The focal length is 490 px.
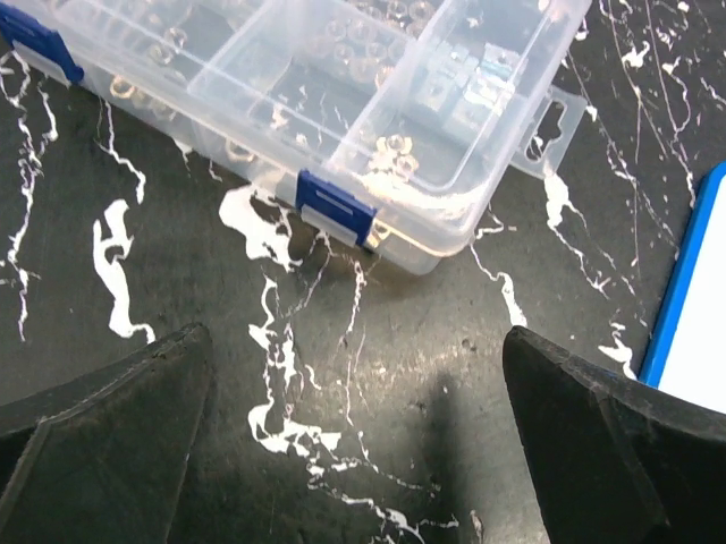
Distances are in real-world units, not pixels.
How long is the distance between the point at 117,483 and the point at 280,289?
0.095m

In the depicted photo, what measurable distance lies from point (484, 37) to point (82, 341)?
0.593ft

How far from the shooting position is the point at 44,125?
19.0 cm

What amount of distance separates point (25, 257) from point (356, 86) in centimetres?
13.1

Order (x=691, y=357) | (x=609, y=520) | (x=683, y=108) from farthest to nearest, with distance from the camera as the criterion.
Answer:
(x=683, y=108) > (x=691, y=357) > (x=609, y=520)

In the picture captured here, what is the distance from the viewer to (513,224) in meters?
0.202

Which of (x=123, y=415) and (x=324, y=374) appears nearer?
(x=123, y=415)

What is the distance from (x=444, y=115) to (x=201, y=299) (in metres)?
0.106

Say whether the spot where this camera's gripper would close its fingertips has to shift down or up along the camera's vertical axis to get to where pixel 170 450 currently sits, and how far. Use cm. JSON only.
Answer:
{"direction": "down", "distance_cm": 2.3}

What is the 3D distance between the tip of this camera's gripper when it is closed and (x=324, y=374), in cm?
2.9

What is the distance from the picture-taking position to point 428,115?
16.6 cm

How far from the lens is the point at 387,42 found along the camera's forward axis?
0.181 metres

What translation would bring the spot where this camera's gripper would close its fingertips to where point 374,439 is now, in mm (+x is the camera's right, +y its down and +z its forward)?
(6, 37, 16)

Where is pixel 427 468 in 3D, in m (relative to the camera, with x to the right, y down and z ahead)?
(0.022, 0.066, 0.164)

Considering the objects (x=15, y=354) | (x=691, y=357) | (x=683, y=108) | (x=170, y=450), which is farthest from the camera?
(x=683, y=108)

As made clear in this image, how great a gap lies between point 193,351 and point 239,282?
0.049 metres

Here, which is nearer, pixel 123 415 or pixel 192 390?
pixel 123 415

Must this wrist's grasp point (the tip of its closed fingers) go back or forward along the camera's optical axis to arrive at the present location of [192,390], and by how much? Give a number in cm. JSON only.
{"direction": "back", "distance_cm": 1.8}

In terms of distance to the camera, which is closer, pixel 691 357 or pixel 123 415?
pixel 123 415

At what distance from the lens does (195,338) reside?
0.134m

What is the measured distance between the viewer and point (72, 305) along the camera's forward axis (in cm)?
16.8

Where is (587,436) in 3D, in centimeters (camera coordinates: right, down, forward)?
(4.4, 3.2, 9.5)

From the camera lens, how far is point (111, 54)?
15.7 centimetres

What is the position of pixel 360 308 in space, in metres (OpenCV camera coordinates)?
(-0.001, 0.014, 0.181)

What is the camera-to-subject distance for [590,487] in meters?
0.093

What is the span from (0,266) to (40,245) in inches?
0.56

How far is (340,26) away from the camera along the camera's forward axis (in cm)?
18.3
